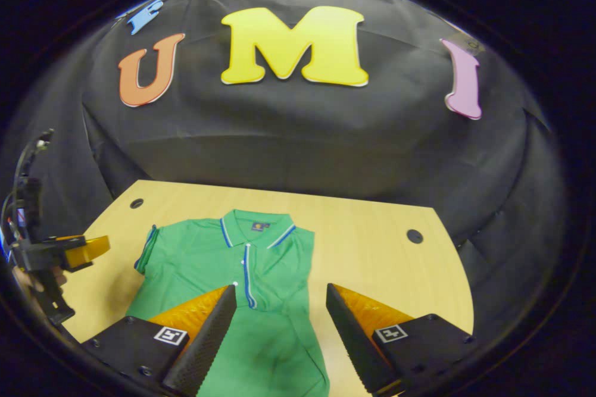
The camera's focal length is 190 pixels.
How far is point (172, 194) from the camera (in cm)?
56.3
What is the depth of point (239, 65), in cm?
33.5
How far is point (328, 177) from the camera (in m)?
0.511
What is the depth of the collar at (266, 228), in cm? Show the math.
Physical size ~ 16.6 cm
Edge pixels: (221, 227), (292, 230)
Size in pixels = sqrt((292 - 221)**2 + (230 - 227)**2) = 71 px
Distance = focal length * physical size / size in pixels = 190 * 16.6 / 71 = 44.4 cm
